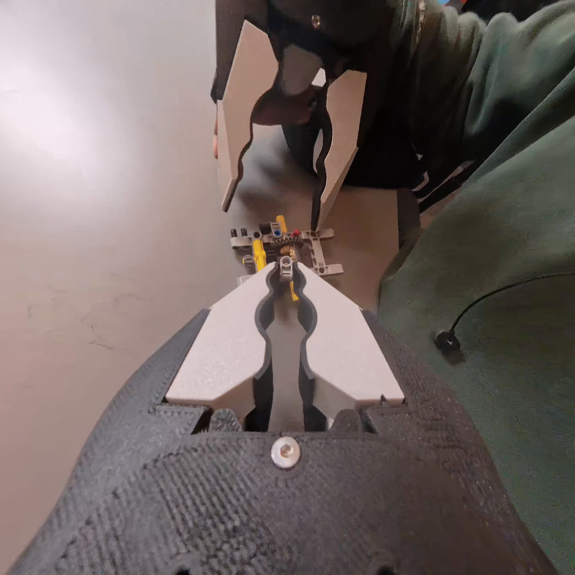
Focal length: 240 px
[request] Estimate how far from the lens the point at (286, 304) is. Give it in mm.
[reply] 198 mm
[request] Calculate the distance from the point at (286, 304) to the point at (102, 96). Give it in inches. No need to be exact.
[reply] 9 in
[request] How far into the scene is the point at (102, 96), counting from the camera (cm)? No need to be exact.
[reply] 20 cm
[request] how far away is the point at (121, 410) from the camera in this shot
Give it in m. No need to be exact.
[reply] 0.06 m
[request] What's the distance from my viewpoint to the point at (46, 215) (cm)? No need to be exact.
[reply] 16 cm
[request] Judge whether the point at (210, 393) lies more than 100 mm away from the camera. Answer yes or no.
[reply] no
